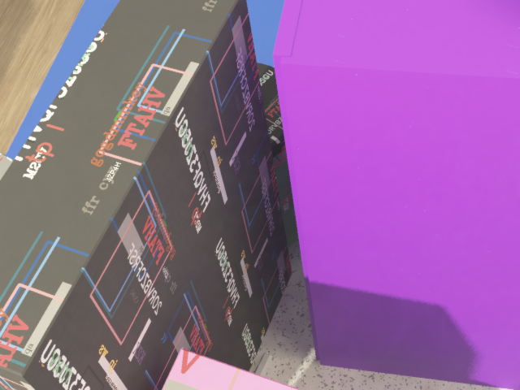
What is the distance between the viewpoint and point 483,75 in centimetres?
31.7

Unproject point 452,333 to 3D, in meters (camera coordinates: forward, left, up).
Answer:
(0.516, -0.116, -0.084)

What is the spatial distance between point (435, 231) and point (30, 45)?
1.40m

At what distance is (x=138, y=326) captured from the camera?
0.39 m

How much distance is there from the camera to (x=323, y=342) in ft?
1.85

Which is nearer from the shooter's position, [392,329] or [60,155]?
[60,155]

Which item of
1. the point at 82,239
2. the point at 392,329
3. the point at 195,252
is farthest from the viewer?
the point at 392,329

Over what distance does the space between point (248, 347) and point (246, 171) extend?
158mm

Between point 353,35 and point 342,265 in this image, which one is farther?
point 342,265

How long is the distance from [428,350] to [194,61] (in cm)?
26.8

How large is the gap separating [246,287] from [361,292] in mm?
81

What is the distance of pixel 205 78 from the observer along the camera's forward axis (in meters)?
0.38

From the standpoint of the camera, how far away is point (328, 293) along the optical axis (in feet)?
1.64

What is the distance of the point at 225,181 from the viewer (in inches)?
17.54

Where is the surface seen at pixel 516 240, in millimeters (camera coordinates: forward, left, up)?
(411, -124, -22)

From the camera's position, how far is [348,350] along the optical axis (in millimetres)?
568

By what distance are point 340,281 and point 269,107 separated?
0.447ft

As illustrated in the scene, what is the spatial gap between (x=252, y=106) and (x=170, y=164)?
0.09 metres

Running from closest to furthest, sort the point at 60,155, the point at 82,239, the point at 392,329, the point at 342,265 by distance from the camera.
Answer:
1. the point at 82,239
2. the point at 60,155
3. the point at 342,265
4. the point at 392,329

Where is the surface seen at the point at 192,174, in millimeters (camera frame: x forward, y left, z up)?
(401, 31, 10)

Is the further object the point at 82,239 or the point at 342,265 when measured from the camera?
the point at 342,265

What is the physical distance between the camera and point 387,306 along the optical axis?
0.50 metres

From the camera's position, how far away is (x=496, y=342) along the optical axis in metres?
0.52
